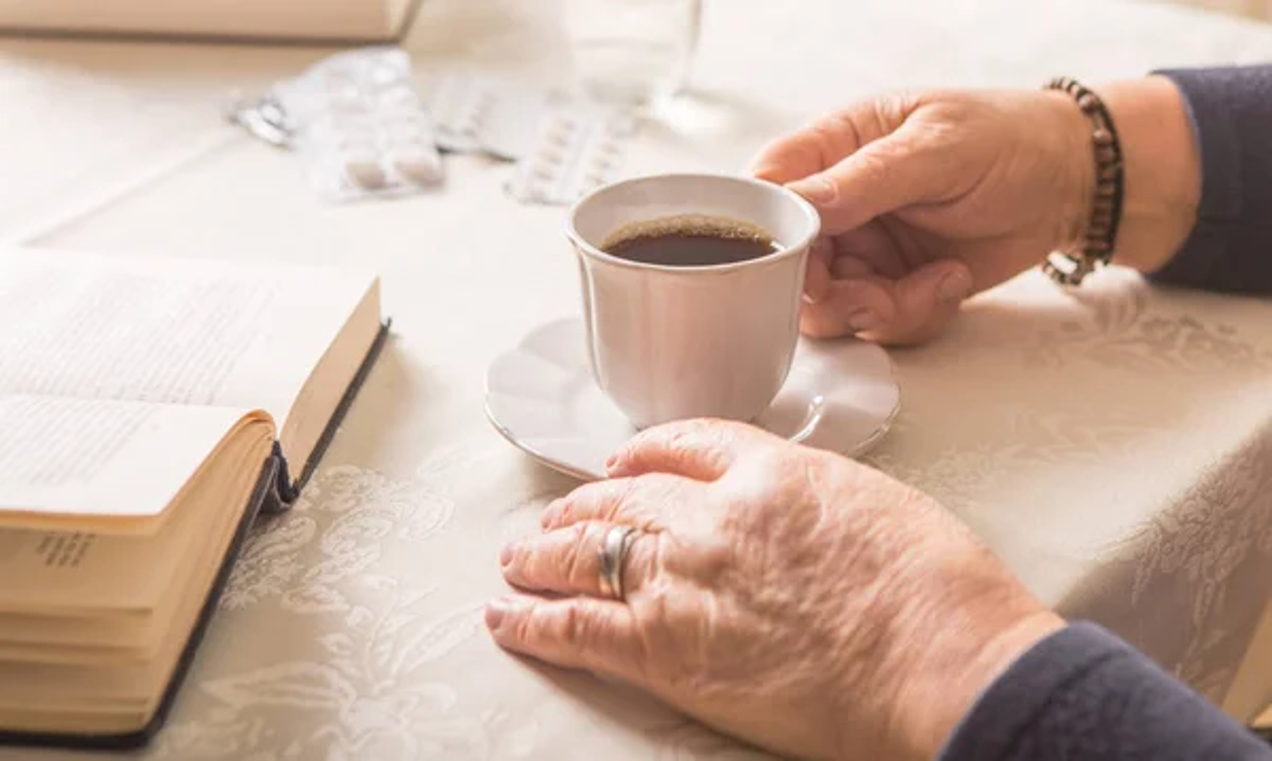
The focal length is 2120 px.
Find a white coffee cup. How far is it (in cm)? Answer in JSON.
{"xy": [692, 306], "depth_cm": 69.0}
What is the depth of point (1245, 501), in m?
0.730
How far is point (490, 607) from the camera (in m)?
0.637
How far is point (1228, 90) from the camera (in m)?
0.833
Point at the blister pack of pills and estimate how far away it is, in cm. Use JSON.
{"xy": [361, 126], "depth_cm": 94.8}
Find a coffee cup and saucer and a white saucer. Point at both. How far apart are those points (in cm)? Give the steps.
Coffee cup and saucer: at (685, 331), depth ≈ 69.6 cm
White saucer: at (596, 429), depth ≈ 72.1 cm
Offset in the image plane ≈ 4.4 cm
Depth offset = 72.1 − 69.6 = 2.5 cm
Distance = √(offset in the image plane² + depth offset²) = √(4.4² + 2.5²) = 5.1 cm
